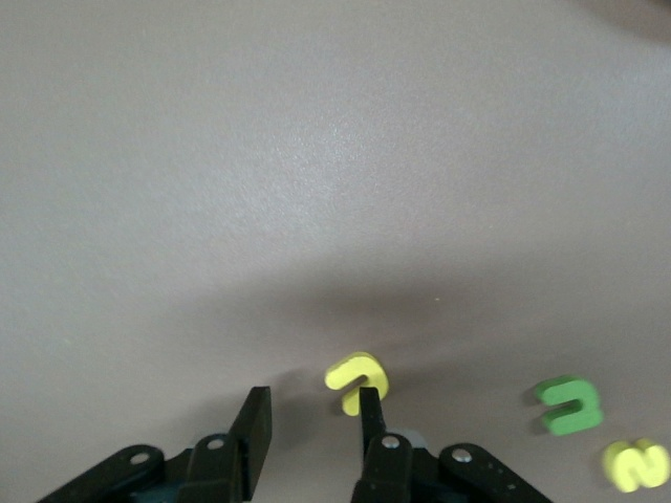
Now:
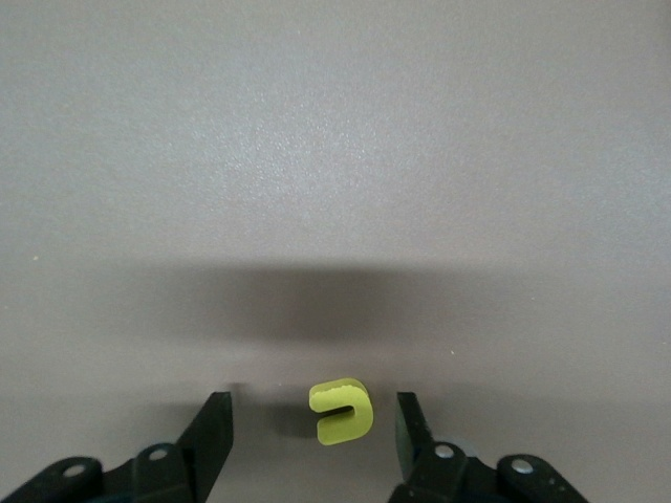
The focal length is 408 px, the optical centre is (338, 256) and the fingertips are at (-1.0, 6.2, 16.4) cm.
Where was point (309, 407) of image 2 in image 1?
[328, 385]
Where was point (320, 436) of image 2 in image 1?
[346, 408]
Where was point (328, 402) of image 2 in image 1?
[342, 378]
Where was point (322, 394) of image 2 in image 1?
[335, 372]
